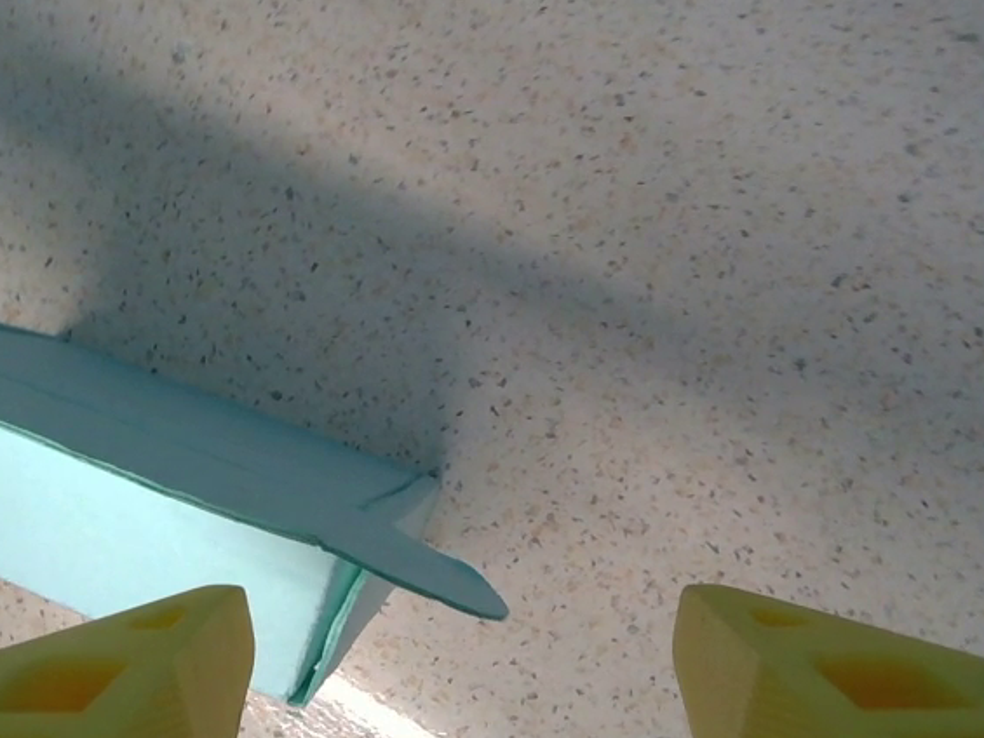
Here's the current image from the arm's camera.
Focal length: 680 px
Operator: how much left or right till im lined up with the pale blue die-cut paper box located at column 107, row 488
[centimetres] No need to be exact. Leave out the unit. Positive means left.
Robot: +7
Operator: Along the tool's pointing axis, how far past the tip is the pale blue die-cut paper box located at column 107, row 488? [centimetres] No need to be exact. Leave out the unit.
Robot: 5
